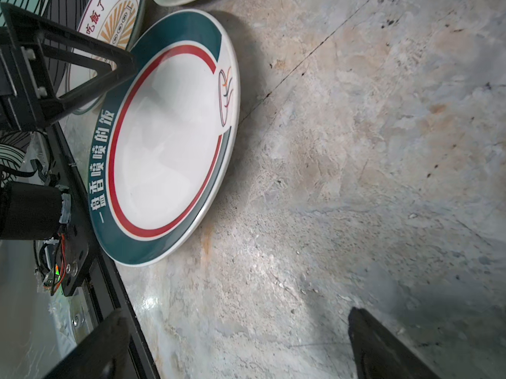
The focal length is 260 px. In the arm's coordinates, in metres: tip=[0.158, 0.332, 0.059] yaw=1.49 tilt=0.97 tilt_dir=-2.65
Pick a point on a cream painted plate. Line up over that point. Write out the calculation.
Cream painted plate: at (164, 135)
Spot straight below the gripper: (297, 304)
Error right in the image ≈ -0.117 m
Error up in the image ≈ 0.124 m
Image right, in the arm's axes = (cos(yaw), sin(yaw)) = (cos(1.49), sin(1.49)) = (0.081, 0.997)
Image up, in the arm's axes = (-sin(yaw), cos(yaw)) = (-0.997, 0.081)
Move = error right × image right + error up × image up = -0.117 × (0.081, 0.997) + 0.124 × (-0.997, 0.081) = (-0.133, -0.107) m
Target = tip + move = (0.158, 0.332) + (-0.133, -0.107) = (0.025, 0.225) m
Length of the move = √((-0.133)² + (-0.107)²) = 0.171 m
Lined up already (within 0.02 m)? 0.171 ≥ 0.02, so no
